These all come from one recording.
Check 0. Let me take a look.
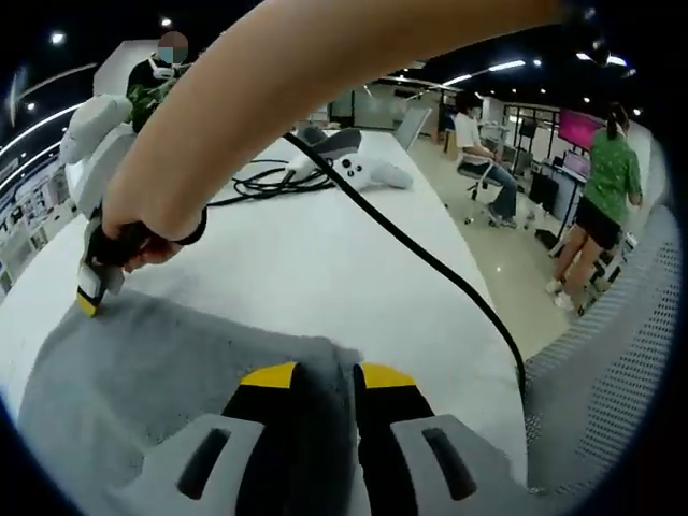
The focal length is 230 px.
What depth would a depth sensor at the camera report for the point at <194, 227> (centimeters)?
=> 11.8 centimeters
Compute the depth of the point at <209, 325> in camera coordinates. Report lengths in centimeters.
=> 14.7 centimeters
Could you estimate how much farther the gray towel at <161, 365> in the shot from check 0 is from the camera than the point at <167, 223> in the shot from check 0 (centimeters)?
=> 2.1 centimeters
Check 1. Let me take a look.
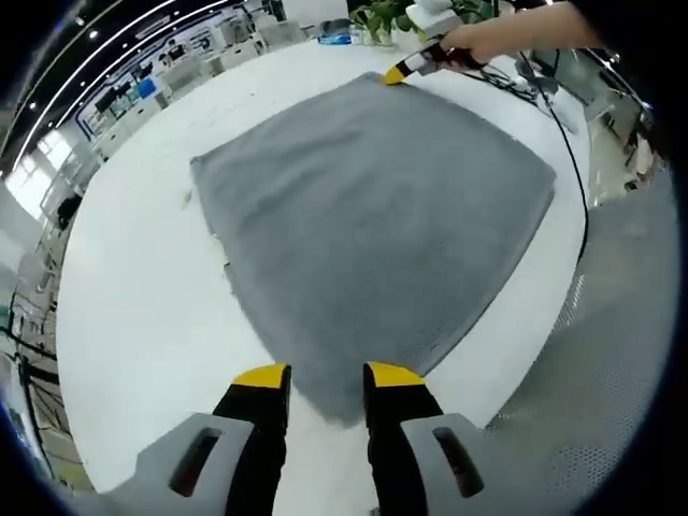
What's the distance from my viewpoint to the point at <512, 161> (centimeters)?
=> 20.2 centimeters
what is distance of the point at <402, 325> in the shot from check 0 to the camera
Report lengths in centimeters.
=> 15.4 centimeters
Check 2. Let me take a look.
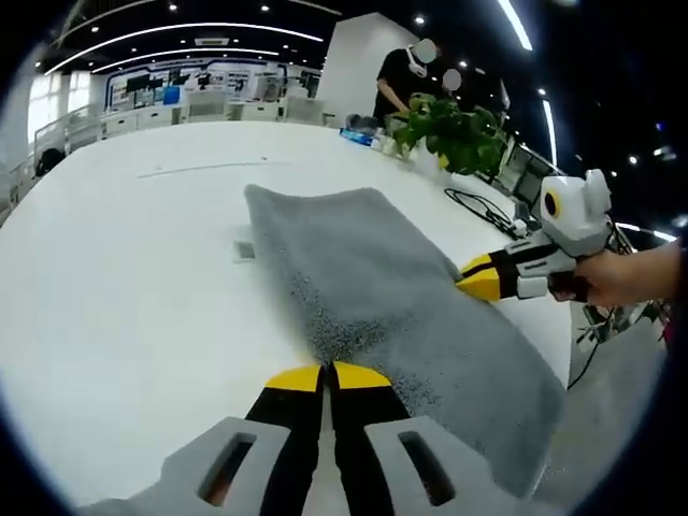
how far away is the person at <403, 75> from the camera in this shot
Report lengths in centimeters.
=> 119.9 centimeters
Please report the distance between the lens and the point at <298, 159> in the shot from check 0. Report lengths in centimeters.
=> 38.4 centimeters
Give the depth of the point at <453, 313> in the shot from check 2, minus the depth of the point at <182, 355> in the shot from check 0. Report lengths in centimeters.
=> 4.8 centimeters
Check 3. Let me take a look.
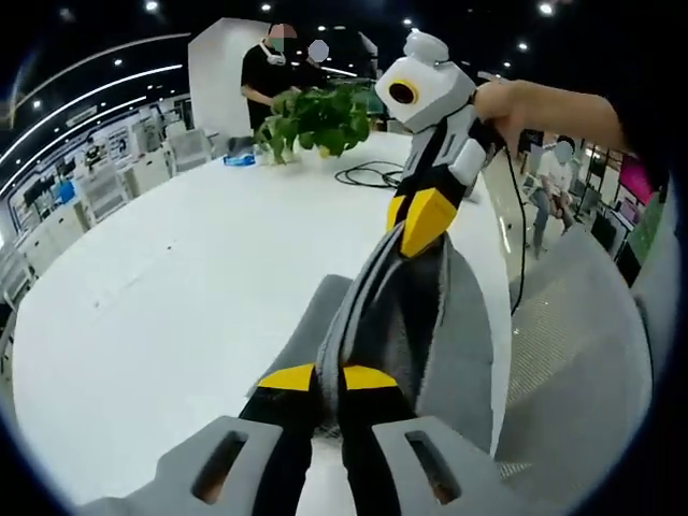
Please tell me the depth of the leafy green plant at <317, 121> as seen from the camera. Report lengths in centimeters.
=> 56.1 centimeters
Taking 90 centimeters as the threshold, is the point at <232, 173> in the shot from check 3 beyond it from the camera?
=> no
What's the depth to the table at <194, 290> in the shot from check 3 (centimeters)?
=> 28.8 centimeters
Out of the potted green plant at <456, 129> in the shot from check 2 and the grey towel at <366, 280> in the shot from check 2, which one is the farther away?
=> the potted green plant
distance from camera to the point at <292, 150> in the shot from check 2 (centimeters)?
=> 48.9 centimeters
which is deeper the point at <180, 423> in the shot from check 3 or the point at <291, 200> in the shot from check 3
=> the point at <291, 200> in the shot from check 3
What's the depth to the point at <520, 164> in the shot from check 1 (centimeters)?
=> 20.0 centimeters
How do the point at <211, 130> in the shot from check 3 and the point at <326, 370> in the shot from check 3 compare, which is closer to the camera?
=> the point at <326, 370> in the shot from check 3
